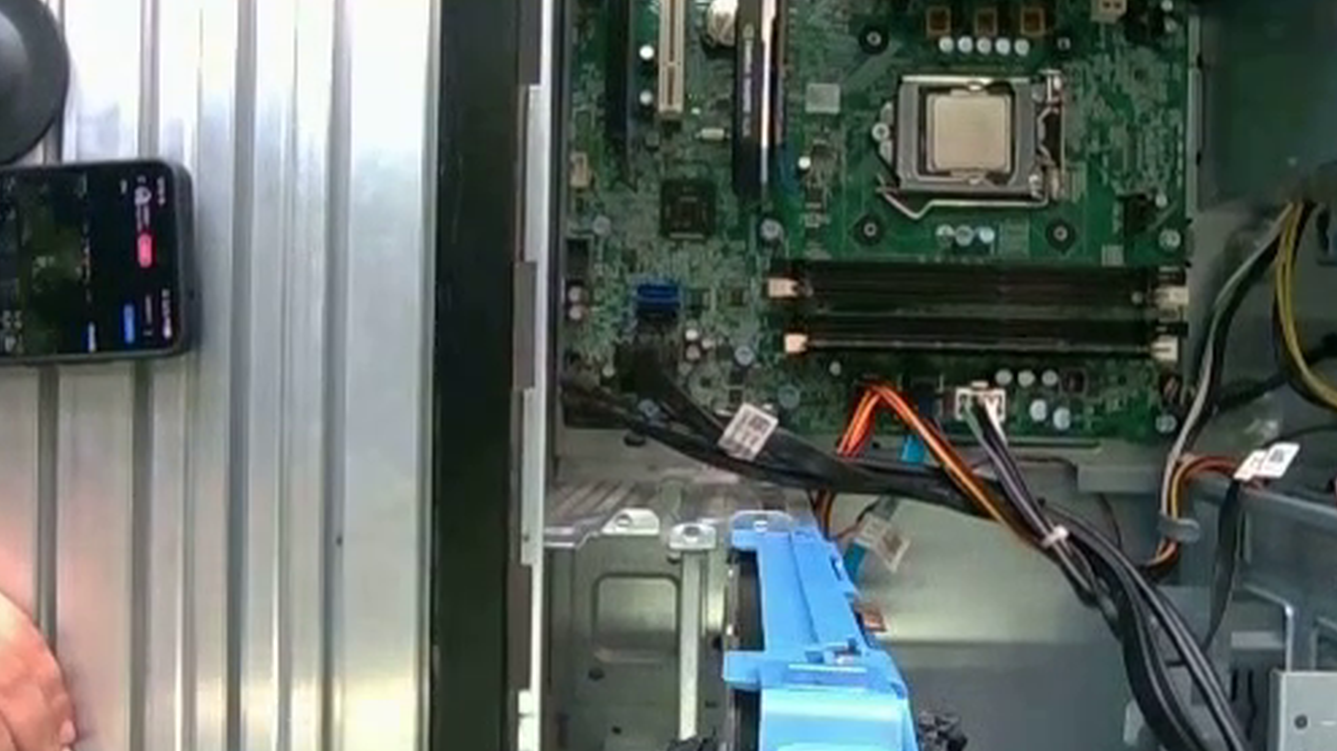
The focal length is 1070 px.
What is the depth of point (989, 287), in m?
0.41
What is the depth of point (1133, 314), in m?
0.41
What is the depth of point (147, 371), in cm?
43.7
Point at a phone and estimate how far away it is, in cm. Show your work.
Pixel: (33, 260)
Edge pixels: (31, 168), (40, 362)
Span in the image = sqrt((40 - 31)^2 + (362 - 168)^2) = 194 px
Real span ≈ 7.8 cm
Distance from the camera = focal length * real span / span in the image = 1070 * 7.8 / 194 = 43.0 cm
